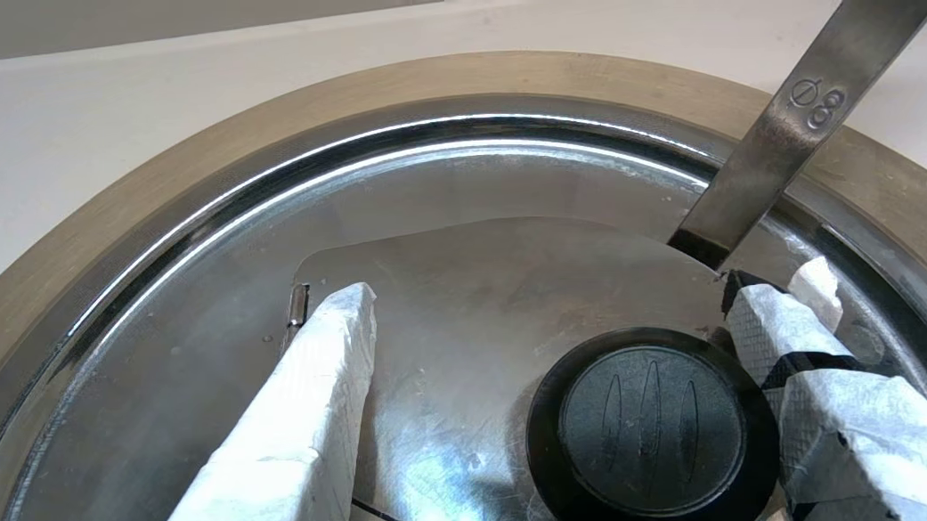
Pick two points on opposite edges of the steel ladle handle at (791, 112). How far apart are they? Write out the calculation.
Physical size: about 1.5 cm
Edges: (773, 97), (825, 140)
Size in the image = sqrt((825 - 773)^2 + (140 - 97)^2) = 67 px
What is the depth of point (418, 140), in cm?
17.3
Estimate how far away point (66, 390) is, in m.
0.136
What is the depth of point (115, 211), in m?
0.161
